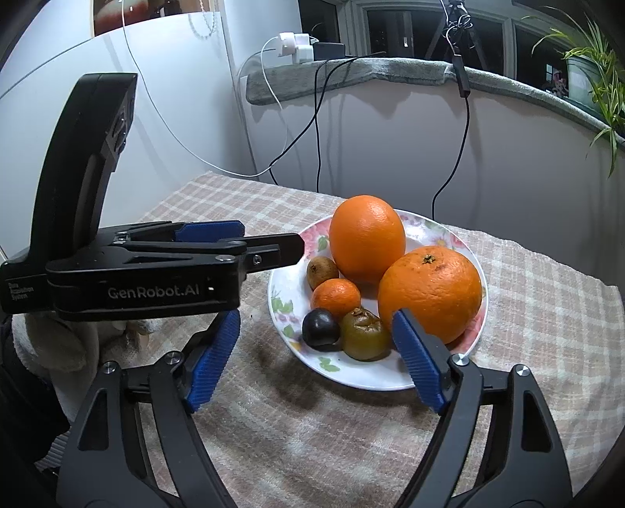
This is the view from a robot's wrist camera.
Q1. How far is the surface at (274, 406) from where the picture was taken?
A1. About 14 centimetres.

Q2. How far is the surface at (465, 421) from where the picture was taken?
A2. About 4 centimetres.

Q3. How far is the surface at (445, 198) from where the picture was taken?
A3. About 39 centimetres.

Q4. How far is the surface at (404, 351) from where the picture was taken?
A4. About 10 centimetres.

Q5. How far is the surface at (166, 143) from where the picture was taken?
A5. About 39 centimetres.

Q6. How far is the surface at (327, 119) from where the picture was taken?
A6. About 43 centimetres.

